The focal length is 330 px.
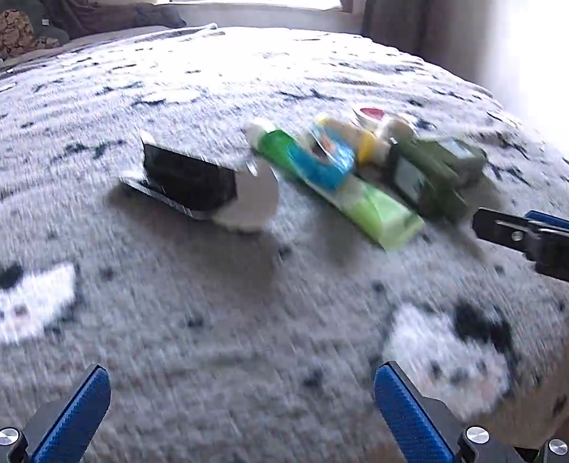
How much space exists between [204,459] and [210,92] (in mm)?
426

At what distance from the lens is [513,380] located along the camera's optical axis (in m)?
0.146

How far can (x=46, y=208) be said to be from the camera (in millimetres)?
209

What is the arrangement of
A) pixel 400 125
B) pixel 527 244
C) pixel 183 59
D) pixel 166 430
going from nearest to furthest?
pixel 166 430 < pixel 527 244 < pixel 400 125 < pixel 183 59

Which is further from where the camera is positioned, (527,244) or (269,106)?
(269,106)

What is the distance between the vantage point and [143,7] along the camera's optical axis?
4.037 ft

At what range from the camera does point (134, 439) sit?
0.107 meters

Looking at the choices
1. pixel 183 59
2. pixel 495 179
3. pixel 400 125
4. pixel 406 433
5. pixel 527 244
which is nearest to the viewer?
pixel 406 433

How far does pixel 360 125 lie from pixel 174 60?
463 millimetres

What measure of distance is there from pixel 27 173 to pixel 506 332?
0.424 metres

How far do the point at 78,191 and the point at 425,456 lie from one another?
0.276 meters

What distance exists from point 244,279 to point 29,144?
351mm

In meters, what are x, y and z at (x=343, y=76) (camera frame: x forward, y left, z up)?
(0.556, -0.113, 0.285)

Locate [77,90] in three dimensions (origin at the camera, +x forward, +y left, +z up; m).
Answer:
(0.466, 0.352, 0.265)

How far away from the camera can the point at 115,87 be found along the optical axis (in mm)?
461

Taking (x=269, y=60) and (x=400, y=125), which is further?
(x=269, y=60)

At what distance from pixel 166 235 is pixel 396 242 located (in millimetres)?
148

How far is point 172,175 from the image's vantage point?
0.683ft

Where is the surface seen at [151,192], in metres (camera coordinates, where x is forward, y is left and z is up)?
(0.214, 0.090, 0.029)

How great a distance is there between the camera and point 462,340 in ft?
0.514

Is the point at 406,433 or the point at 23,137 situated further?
the point at 23,137

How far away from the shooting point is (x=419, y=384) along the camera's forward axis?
139mm

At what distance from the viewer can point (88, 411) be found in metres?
0.077
